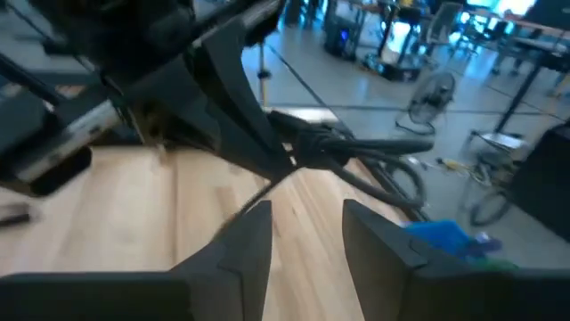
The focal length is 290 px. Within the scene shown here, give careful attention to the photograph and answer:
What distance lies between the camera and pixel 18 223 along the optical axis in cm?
37.8

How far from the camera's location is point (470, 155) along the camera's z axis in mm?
2680

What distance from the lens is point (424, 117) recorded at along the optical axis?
9.702 ft

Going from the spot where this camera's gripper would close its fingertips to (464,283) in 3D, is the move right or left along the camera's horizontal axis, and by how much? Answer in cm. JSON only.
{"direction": "right", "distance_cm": 1.9}

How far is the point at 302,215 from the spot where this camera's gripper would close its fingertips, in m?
0.374

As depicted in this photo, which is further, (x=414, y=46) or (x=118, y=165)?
(x=414, y=46)

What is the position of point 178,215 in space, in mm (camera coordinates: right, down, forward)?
(-157, 78, 434)

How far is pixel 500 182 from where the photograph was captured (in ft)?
7.276

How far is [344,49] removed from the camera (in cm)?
486.0

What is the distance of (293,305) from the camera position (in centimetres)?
34.7

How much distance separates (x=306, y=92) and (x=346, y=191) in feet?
9.786

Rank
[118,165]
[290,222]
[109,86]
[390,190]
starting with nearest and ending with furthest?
[109,86]
[290,222]
[118,165]
[390,190]

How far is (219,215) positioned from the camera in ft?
1.467

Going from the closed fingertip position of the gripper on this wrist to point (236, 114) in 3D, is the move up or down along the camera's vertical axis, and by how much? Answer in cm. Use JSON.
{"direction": "up", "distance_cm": 4.3}

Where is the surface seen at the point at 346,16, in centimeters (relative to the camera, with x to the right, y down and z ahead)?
(106.7, -247.8, 486.2)

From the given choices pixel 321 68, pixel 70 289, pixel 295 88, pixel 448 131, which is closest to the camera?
pixel 70 289

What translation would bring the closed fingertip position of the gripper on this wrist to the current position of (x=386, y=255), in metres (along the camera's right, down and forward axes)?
(0.015, 0.005, -0.037)

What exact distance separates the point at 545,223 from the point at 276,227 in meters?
2.398

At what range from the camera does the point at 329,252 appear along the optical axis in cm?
42.1

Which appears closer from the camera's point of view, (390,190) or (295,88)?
(390,190)

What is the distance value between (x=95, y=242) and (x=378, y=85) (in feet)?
13.465

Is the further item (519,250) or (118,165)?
(519,250)

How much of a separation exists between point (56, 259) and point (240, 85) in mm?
358

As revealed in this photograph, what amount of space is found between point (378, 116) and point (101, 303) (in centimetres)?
330.4

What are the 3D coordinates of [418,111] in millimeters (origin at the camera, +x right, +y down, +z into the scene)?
(1379, -522, 2935)

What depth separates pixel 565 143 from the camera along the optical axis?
1806 millimetres

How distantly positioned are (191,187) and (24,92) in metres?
0.391
